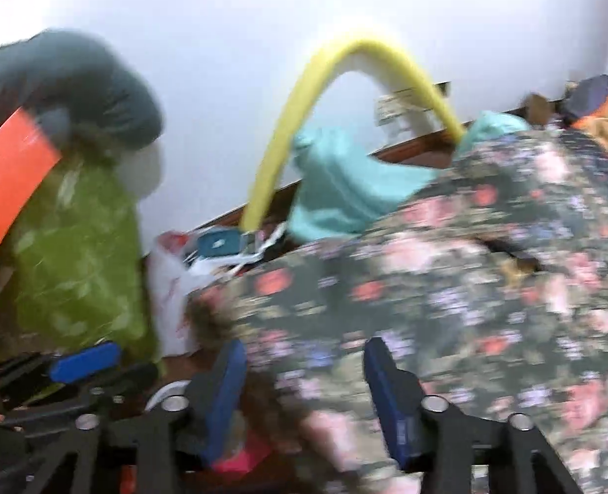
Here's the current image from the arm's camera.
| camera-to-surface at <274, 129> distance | 79.9 centimeters |
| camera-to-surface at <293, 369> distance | 21.3 centimeters |
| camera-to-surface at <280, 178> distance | 89.8 centimeters |
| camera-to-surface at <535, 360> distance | 19.1 centimeters |
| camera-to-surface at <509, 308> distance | 21.6 centimeters |
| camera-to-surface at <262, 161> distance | 84.5 centimeters |
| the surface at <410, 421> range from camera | 6.8 centimeters |
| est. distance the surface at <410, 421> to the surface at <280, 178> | 87.3 centimeters |
